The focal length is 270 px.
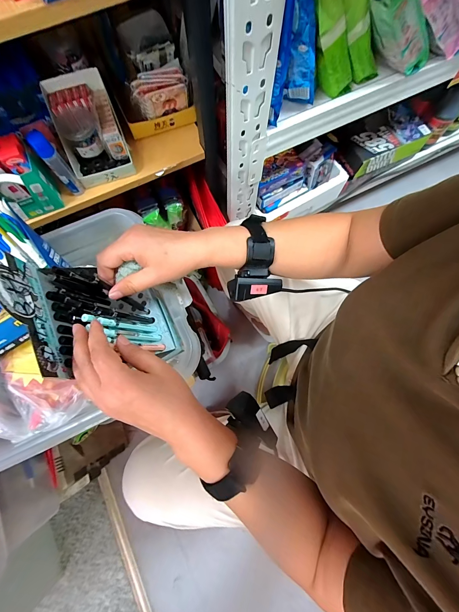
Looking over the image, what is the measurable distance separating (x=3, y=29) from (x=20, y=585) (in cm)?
108.1

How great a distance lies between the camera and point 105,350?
0.834 feet

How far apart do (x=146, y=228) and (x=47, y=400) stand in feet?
0.88

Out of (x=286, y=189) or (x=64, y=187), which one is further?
(x=286, y=189)

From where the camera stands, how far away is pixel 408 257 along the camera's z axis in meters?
0.25

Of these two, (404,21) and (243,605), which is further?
(243,605)

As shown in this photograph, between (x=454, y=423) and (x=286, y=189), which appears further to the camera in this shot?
(x=286, y=189)

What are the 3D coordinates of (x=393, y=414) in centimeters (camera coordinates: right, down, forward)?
(12.4, 8.2, 20.2)

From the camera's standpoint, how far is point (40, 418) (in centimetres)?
35.5

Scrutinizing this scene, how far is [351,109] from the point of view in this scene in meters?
0.55

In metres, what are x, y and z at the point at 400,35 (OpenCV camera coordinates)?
(0.282, -0.446, 0.440)

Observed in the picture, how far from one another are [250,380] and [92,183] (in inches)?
28.27

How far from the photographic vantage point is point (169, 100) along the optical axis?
1.670ft

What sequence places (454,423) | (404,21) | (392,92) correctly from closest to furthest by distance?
(454,423) → (404,21) → (392,92)

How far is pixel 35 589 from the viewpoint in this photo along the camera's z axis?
0.67 metres

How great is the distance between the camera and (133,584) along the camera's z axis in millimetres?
747

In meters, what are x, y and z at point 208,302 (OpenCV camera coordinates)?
(-0.056, -0.009, 0.730)

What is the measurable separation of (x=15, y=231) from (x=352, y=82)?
65.7cm

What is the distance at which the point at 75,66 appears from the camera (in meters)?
0.50

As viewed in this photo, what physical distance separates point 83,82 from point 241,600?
4.278 ft

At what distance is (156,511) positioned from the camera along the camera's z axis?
425 mm

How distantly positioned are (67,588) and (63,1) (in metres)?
1.22

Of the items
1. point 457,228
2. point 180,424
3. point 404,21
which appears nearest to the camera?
point 457,228
